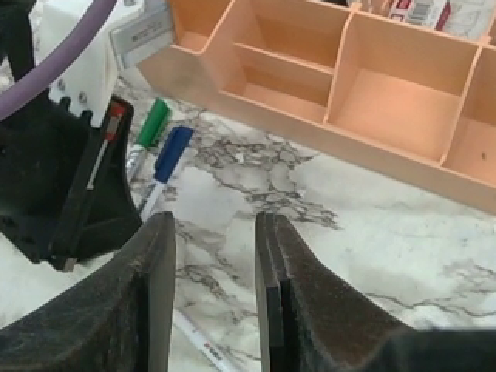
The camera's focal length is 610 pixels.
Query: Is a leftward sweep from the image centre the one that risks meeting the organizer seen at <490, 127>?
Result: no
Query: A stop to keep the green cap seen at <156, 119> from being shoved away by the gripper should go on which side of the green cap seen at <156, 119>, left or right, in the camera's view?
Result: left
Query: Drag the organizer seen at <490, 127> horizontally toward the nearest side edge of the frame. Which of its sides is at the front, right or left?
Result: right
